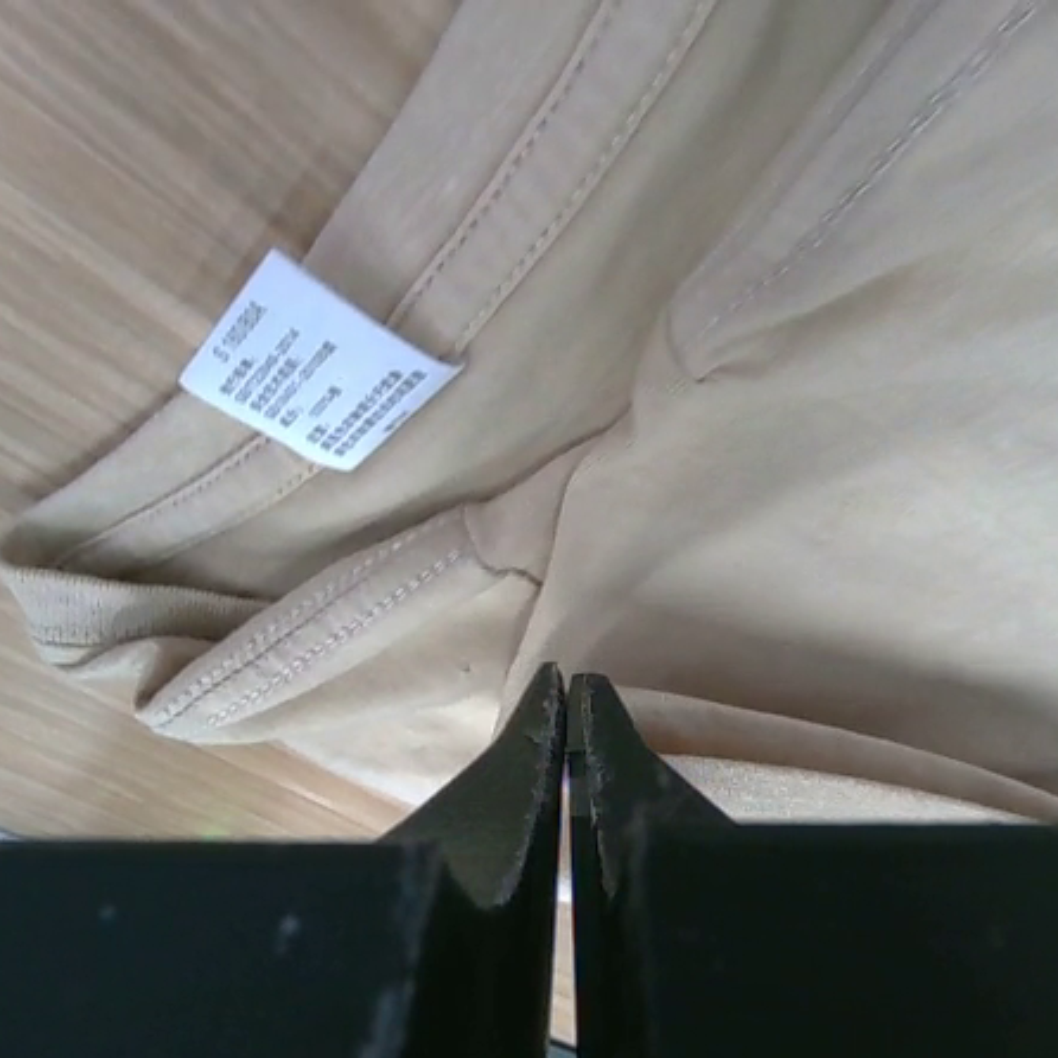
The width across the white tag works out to 0.029 m.
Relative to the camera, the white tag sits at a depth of 0.134 m.
